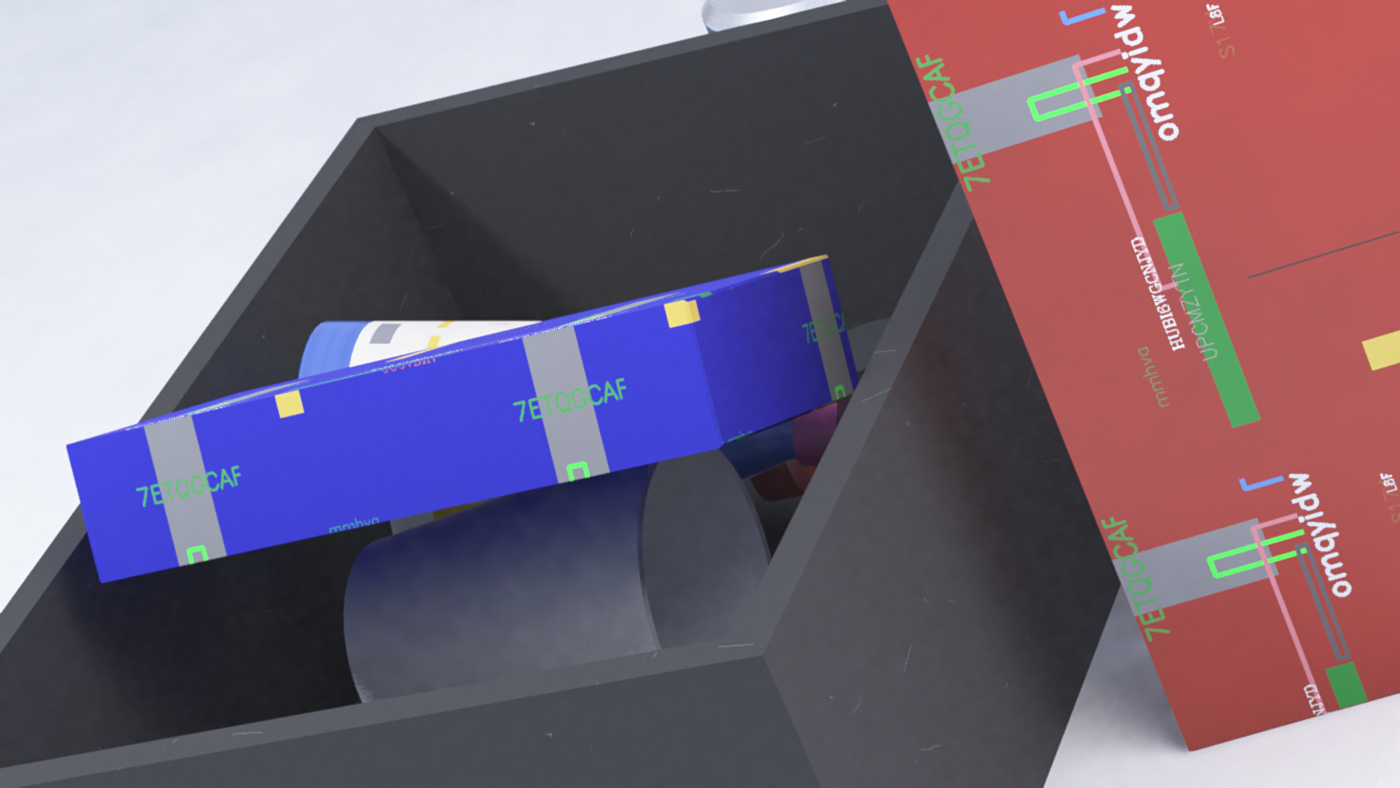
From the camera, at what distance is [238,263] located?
1.801 meters

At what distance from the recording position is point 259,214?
6.028ft

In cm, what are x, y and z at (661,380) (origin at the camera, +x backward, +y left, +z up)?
(-121.4, 1.0, 0.3)

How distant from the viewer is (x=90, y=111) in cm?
202.0

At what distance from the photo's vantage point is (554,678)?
114.1 centimetres

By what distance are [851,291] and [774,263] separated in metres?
0.026

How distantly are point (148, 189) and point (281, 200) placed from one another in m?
0.090

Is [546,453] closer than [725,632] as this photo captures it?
Yes

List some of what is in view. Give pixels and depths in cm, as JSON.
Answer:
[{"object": "box", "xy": [467, 420], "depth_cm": 123.8}]

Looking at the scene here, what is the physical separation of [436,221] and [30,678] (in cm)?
29.2

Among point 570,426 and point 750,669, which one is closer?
point 750,669

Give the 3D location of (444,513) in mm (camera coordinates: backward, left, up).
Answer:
(-1434, 77, -36)

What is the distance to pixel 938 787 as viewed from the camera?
1.189m

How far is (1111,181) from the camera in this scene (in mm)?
1164

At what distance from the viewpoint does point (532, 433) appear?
1231mm

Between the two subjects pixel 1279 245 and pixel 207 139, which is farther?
pixel 207 139

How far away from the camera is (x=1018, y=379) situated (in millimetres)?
1289

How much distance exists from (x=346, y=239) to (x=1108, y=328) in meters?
0.371
